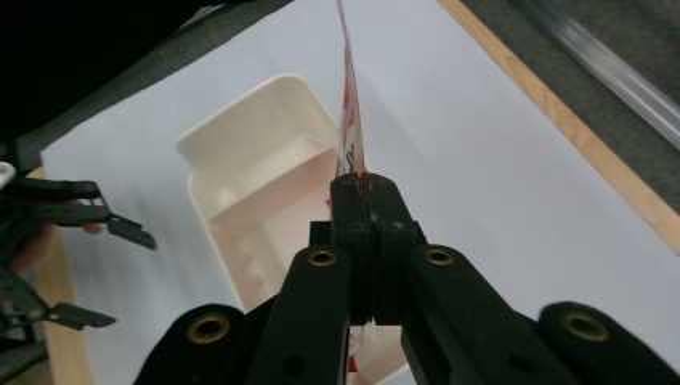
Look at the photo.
Is the spot at pixel column 666, row 182 less than 50 cm away from where the picture was taken? (Y/N)
N
how far is it the spot at pixel column 440, row 209 to the spot at pixel column 666, row 182
Answer in centimetres.
Approximately 95.8 cm
How far away from the viewer does the spot at pixel column 440, row 209 sit? Answer in centimetres.
Approximately 32.5 cm
Looking at this photo, what's the depth of the spot at pixel column 153, row 87? Answer in centimetres.
Approximately 43.8 cm
What depth does the camera see the spot at pixel column 589, row 124 at? Answer in centimetres.
Approximately 99.4 cm
Depth of the spot at pixel column 89, row 84 from the viewer? Answer in centimetres.
Approximately 116.0 cm
how far away is the spot at pixel column 279, row 53 from the camera in this shot
Answer in centimetres.
Approximately 41.7 cm
Please tell me the depth of the spot at pixel column 294, row 29 as seen from the camera. Answer in centimetres.
Approximately 42.6 cm
